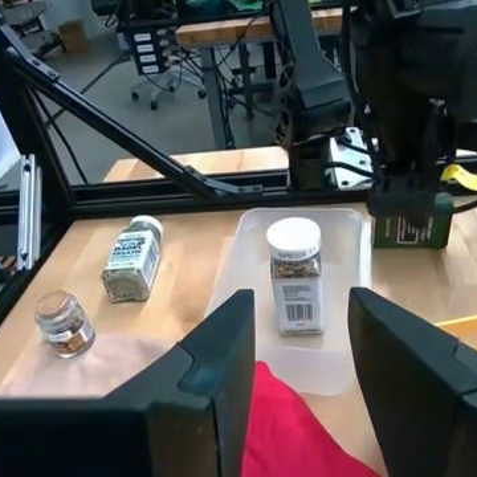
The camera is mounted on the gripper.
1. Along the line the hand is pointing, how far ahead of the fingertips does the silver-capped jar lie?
Roughly 22.6 cm
